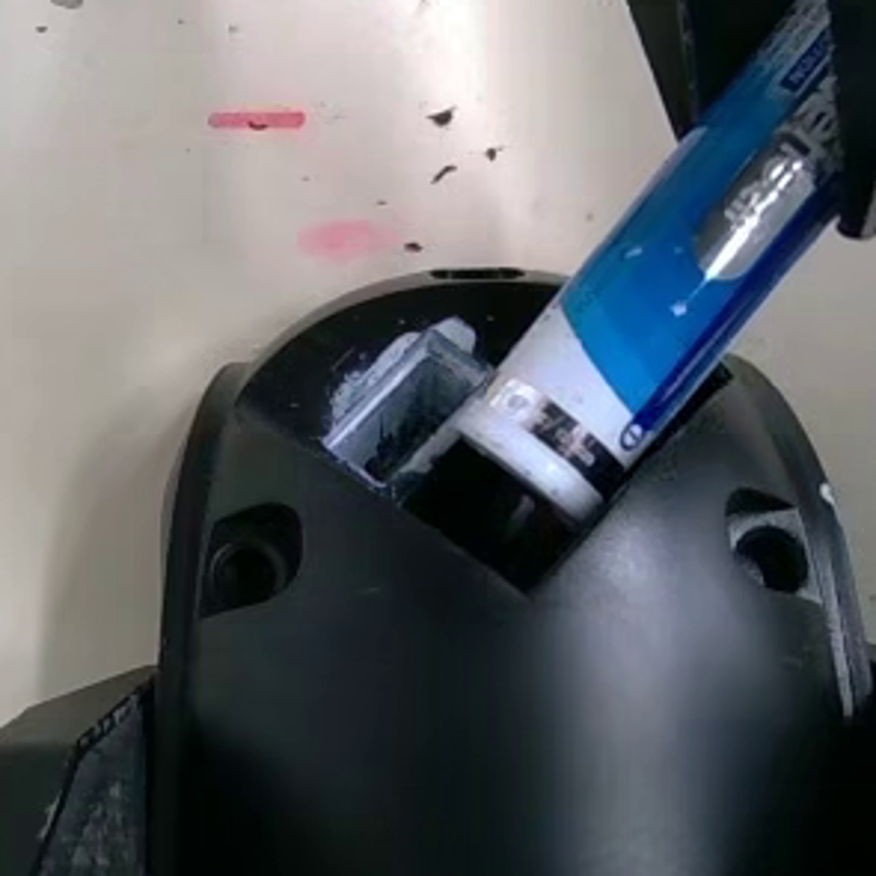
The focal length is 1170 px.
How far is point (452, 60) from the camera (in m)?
0.137
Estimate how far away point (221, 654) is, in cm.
8.4
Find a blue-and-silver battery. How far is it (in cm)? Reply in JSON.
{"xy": [651, 310], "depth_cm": 9.1}
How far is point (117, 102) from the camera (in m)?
0.134
